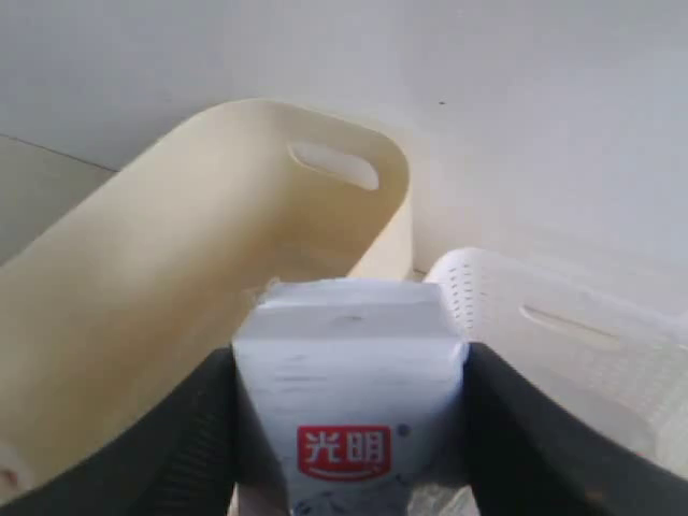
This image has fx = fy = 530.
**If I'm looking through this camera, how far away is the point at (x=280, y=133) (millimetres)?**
The point at (x=280, y=133) has a depth from the camera of 365 millimetres.

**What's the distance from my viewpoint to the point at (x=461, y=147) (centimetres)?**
The camera sees the point at (x=461, y=147) at a depth of 29.3 centimetres.

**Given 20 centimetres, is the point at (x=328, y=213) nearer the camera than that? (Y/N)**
N

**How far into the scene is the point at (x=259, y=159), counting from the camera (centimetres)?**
The camera is separated from the point at (x=259, y=159) by 38.5 centimetres.

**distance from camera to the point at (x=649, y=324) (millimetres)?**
The estimated depth of the point at (x=649, y=324) from the camera is 260 millimetres.

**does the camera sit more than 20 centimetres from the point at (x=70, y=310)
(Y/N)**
Y

